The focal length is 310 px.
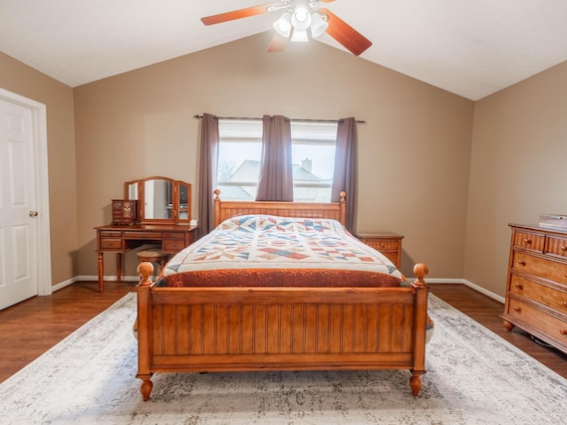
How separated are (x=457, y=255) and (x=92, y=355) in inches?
176

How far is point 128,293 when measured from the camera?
153 inches

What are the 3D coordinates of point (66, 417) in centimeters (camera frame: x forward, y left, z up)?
(178, 121, -115)

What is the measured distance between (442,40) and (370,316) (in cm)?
301

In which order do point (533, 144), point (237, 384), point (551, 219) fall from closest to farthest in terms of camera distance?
point (237, 384) → point (551, 219) → point (533, 144)

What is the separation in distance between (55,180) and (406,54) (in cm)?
455

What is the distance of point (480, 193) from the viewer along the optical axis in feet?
13.6

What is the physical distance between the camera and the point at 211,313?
1.87 m

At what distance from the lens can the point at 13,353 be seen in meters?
2.45

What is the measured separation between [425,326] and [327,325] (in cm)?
59

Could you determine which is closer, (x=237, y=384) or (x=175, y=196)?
(x=237, y=384)

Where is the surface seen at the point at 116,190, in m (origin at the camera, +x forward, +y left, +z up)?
(4.29, 2.26, 0.30)

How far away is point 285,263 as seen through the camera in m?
2.06

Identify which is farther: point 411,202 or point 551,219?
point 411,202

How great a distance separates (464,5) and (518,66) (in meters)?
1.09

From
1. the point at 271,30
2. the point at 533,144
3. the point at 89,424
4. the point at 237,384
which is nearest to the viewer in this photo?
the point at 89,424

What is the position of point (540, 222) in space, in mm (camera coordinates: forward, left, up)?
(2759, -2327, -90)

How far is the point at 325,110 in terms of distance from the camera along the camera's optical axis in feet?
13.9

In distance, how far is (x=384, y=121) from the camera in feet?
14.0

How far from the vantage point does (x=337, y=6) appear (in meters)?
3.23

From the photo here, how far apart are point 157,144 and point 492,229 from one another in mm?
4512

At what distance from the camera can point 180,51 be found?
4.04m

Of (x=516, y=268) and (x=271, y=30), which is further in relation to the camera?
(x=271, y=30)
